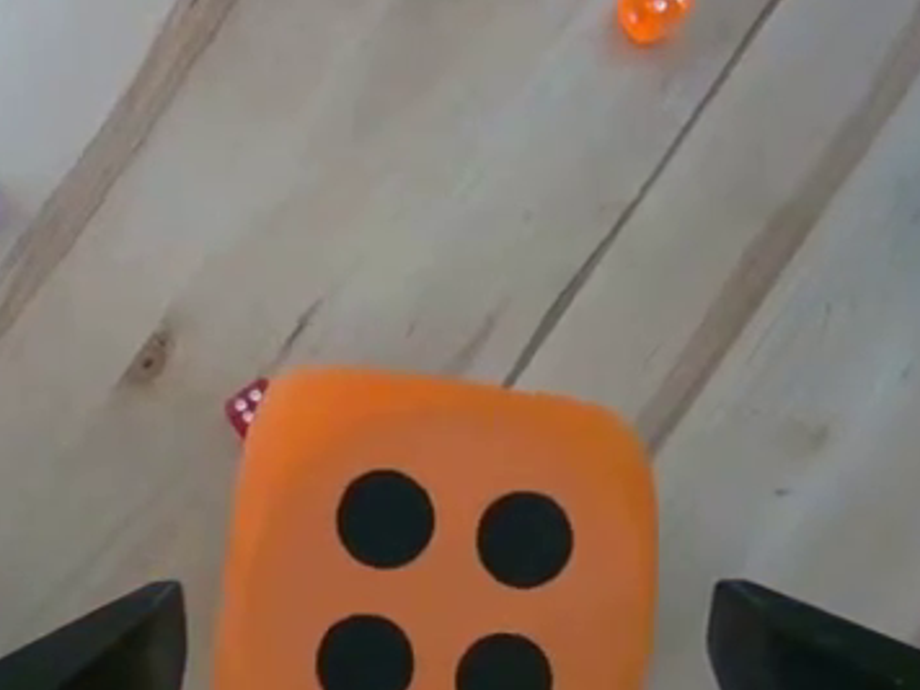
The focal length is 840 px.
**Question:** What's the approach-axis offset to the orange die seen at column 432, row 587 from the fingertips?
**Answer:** Still 0.034 meters.

